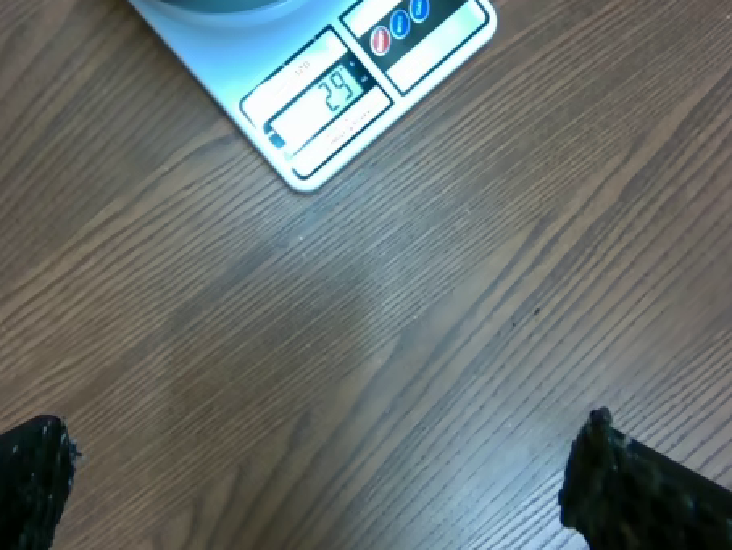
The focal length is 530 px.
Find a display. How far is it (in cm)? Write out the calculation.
Location: (337, 89)
Opposite edges: (281, 138), (354, 74)
Apparent span = √((354 − 281)² + (138 − 74)²) = 97 px
Physical span ≈ 5.3 cm
Distance from the camera = focal length × physical span ÷ apparent span = 530 × 5.3 ÷ 97 = 29.0 cm
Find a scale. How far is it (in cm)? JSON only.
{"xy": [316, 65], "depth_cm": 28.6}
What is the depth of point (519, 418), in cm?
30.4
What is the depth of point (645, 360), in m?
0.306
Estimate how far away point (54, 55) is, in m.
0.305
